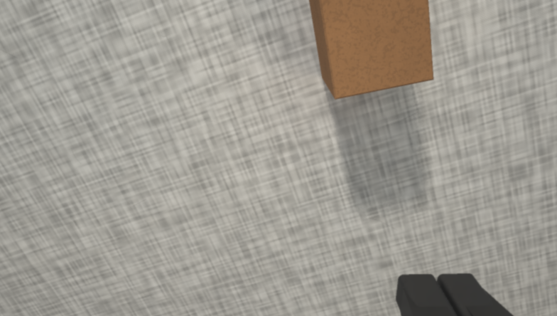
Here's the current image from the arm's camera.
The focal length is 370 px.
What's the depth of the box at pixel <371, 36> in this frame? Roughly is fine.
0.16m

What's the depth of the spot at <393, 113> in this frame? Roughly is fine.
0.25m

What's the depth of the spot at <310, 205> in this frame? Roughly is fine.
0.27m

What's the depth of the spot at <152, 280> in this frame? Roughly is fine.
0.30m

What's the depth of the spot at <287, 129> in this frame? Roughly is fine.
0.25m

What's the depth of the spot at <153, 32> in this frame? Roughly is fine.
0.23m

